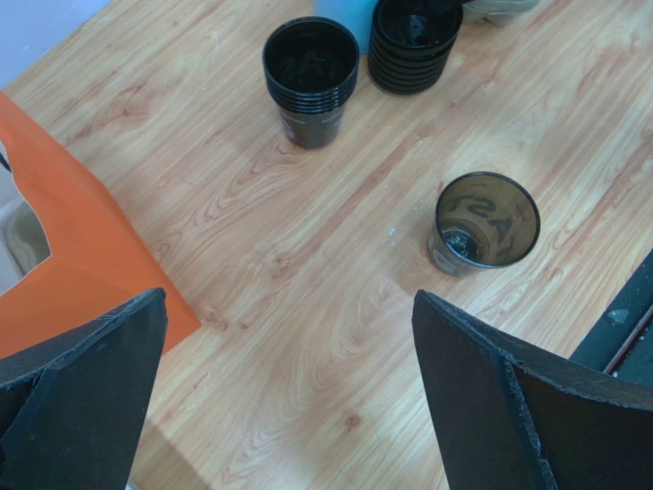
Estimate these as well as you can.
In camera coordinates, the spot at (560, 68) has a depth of 0.554 m.
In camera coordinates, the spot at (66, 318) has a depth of 0.233 m.
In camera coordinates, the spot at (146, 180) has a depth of 0.498 m.
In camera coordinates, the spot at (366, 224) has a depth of 0.488 m.
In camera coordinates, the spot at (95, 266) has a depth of 0.237 m.
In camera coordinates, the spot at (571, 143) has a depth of 0.524 m.
